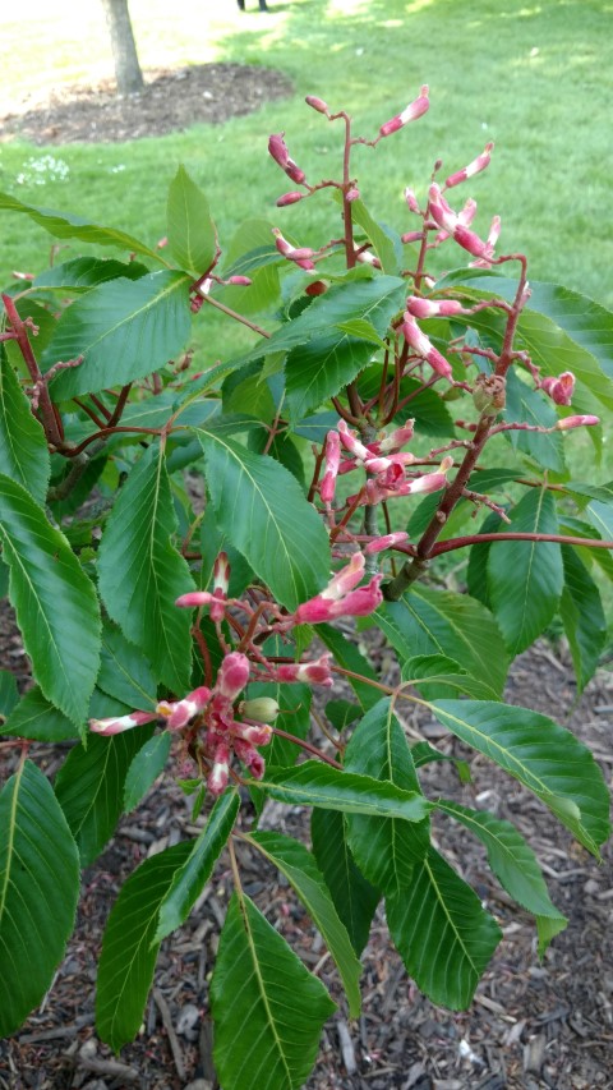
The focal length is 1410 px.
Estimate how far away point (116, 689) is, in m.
0.717
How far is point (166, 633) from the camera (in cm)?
66.7
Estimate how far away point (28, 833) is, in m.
0.695
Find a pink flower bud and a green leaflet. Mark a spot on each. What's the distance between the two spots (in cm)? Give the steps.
Pink flower bud: pixel (121, 723), depth: about 68.1 cm
Green leaflet: pixel (147, 573), depth: about 67.4 cm
Difference in the image plane: about 7.4 cm
Depth difference = 68.1 - 67.4 = 0.7 cm
Distance = sqrt(difference in the image plane^2 + depth difference^2) = sqrt(7.4^2 + 0.7^2) = 7.4 cm
